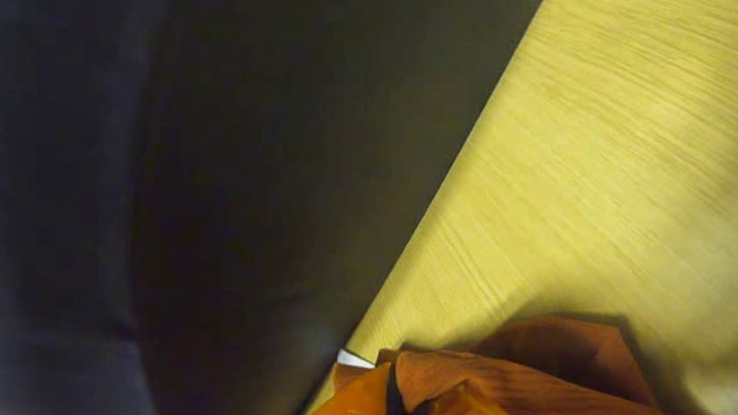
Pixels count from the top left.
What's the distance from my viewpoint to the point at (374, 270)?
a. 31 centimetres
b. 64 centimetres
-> a. 31 centimetres
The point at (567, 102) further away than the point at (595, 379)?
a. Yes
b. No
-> a. Yes
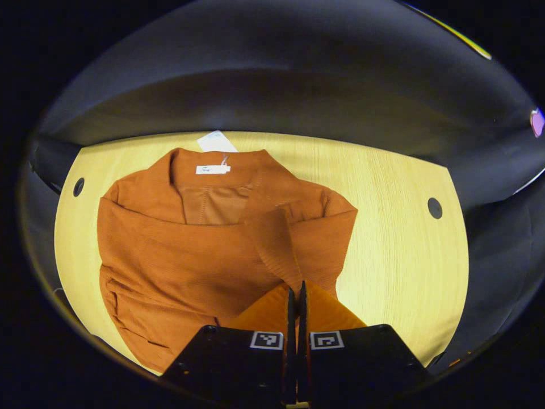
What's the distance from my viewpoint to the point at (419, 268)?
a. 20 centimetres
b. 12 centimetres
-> a. 20 centimetres
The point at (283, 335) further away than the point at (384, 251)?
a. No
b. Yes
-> a. No
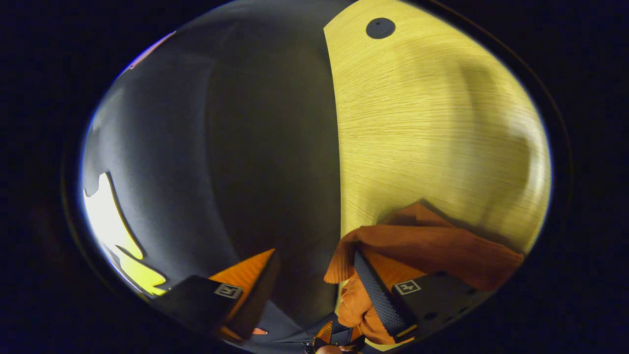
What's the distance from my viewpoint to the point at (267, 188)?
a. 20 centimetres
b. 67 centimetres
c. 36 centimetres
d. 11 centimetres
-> a. 20 centimetres
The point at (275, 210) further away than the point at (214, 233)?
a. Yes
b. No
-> a. Yes
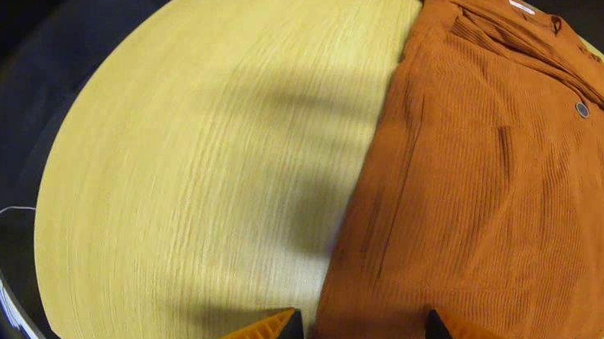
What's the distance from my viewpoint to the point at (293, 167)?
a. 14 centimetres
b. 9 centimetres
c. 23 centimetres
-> a. 14 centimetres
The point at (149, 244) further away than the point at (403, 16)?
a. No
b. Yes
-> a. No
